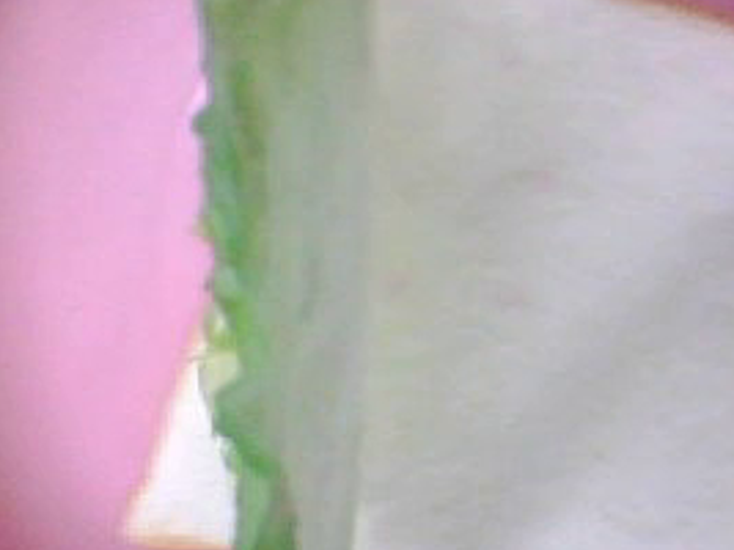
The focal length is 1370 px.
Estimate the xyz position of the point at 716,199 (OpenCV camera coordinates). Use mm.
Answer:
(51, -11, 208)

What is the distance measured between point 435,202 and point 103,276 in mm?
59

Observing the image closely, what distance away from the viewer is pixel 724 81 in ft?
0.679

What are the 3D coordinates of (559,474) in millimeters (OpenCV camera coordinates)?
(29, 31, 213)

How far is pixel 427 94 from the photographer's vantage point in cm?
20.7

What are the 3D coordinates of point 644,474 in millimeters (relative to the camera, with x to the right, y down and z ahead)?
(42, 30, 213)

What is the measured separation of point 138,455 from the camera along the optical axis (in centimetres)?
22.8

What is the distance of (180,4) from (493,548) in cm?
10.0

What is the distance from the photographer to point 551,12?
20.6 cm

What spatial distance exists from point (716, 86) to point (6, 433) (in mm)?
125

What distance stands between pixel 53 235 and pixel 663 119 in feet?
0.327

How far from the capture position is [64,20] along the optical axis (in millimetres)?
224

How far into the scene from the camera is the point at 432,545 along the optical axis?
0.708 ft

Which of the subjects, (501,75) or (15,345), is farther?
(15,345)

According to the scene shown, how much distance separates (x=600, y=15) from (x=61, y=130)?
0.088m

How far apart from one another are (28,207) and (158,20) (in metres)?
0.038

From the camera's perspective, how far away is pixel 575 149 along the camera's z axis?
20.8 cm

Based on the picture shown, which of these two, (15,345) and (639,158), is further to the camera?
(15,345)

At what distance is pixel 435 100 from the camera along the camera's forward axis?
0.207m

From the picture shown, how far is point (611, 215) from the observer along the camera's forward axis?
0.685 ft
